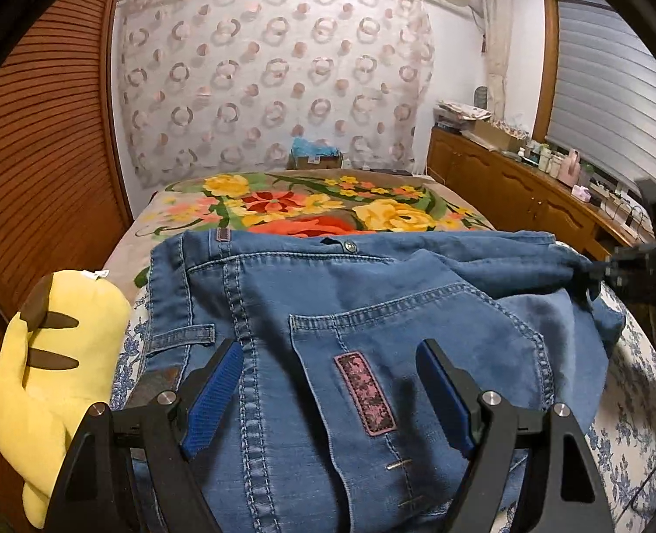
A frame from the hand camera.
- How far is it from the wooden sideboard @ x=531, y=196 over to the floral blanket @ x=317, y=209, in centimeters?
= 117.9
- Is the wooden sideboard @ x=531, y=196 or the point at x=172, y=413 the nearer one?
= point at x=172, y=413
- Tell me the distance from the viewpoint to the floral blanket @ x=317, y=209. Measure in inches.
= 36.3
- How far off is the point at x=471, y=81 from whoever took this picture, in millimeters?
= 1602
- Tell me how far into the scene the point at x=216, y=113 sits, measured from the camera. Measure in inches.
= 55.9
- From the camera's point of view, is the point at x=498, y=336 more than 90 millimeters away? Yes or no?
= yes
